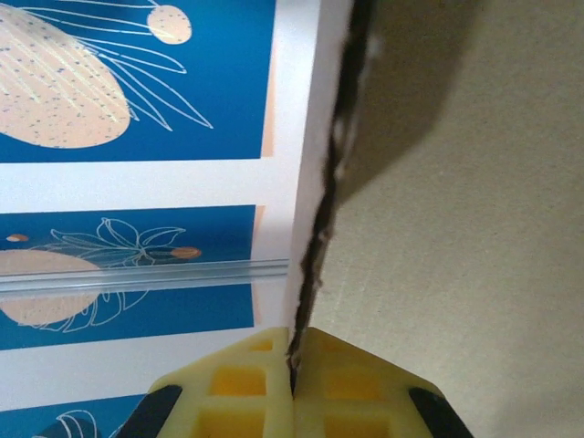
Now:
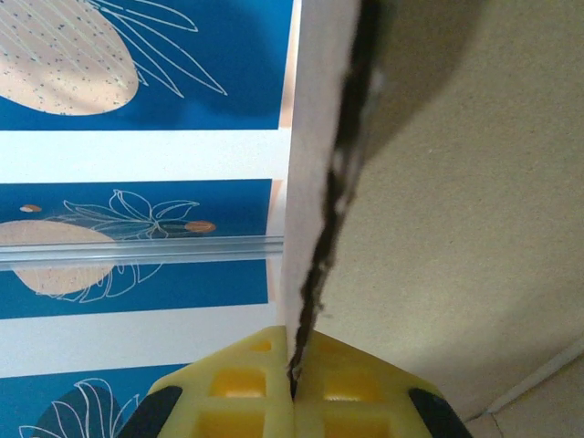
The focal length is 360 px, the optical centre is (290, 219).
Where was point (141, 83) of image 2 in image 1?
[133, 118]
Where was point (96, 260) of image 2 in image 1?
[81, 288]
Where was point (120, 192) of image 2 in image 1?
[108, 221]
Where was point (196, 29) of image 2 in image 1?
[185, 71]
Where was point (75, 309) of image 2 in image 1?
[58, 339]
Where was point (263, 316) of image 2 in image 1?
hidden
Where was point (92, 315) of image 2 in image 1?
[76, 344]
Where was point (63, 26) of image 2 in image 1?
[62, 70]
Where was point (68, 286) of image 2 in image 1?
[52, 316]
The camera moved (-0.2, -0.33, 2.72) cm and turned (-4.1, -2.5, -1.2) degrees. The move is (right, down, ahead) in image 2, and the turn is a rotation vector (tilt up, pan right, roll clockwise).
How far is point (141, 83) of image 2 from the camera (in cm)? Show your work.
In image 1: (133, 118)
Lens distortion: small
With the camera's turn undone = (133, 118) rotated by (4.1, 2.5, 1.2) degrees = (150, 89)
Shift in x = 150 - 141 = 9 px, too small to triangulate
Depth by eye ≈ 36.0 cm
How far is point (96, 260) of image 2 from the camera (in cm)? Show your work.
In image 1: (81, 288)
Lens distortion: small
With the camera's turn undone = (81, 288) rotated by (4.1, 2.5, 1.2) degrees = (102, 256)
Shift in x = 102 - 96 = 6 px, too small to triangulate
Depth by eye ≈ 76.1 cm
